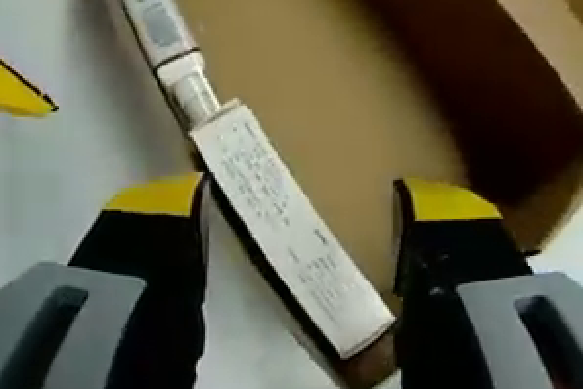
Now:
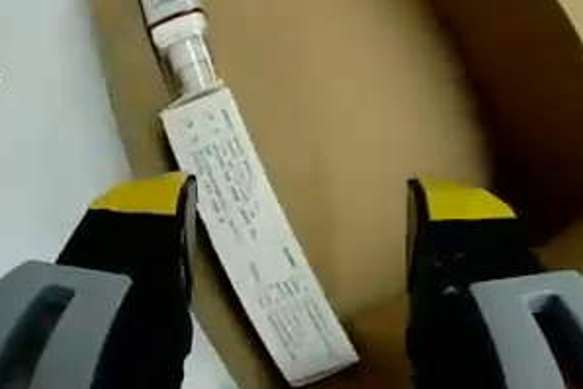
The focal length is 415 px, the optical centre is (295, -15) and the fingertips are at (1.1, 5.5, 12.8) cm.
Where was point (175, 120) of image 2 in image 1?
[204, 136]
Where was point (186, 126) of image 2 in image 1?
[215, 139]
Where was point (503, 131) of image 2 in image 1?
[468, 124]
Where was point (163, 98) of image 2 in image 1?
[177, 127]
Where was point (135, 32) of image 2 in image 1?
[148, 71]
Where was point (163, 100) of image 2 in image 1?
[177, 129]
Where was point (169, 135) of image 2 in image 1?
[200, 150]
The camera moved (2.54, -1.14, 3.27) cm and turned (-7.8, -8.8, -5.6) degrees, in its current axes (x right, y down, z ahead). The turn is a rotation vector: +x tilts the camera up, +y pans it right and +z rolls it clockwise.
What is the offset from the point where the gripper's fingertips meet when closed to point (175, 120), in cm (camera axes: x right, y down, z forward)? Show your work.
Same point in image 1: (204, 136)
Lens distortion: large, but it has little effect on this depth
Corrected for the turn = (204, 136) rotated by (7.8, 8.8, 5.6) degrees = (261, 66)
Parallax in x = 261 - 175 = 86 px
Pixels from centre = 261 - 295 = -34 px
Depth = (focal length * move right - pixels from centre * move ahead) / parallax = (415 * 2.54 - (-34) * 3.27) / 86 = (1054.1 - (-111.18)) / 86 = 1165.28 / 86 = 13.5 cm
Right of the camera ≈ -4.2 cm
Down from the camera ≈ 4.7 cm
From the fingertips = (right, down, depth) - fingertips = (-4.2, 4.7, 13.5) - (1.1, 5.5, 12.8) = (-5.3, -0.8, 0.7) cm
Would the fingertips close on that exact spot? no
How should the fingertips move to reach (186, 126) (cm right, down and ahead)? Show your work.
Same point in image 1: (215, 139)
Lens distortion: large, but it has little effect on this depth
Corrected for the turn = (215, 139) rotated by (7.8, 8.8, 5.6) degrees = (270, 70)
Parallax in x = 270 - 186 = 84 px
Pixels from centre = 270 - 295 = -25 px
Depth = (focal length * move right - pixels from centre * move ahead) / parallax = (415 * 2.54 - (-25) * 3.27) / 84 = (1054.1 - (-81.75)) / 84 = 1135.85 / 84 = 13.5 cm
Right of the camera ≈ -3.8 cm
Down from the camera ≈ 4.9 cm
From the fingertips = (right, down, depth) - fingertips = (-3.8, 4.9, 13.5) - (1.1, 5.5, 12.8) = (-4.9, -0.6, 0.7) cm
Would the fingertips close on that exact spot? maybe
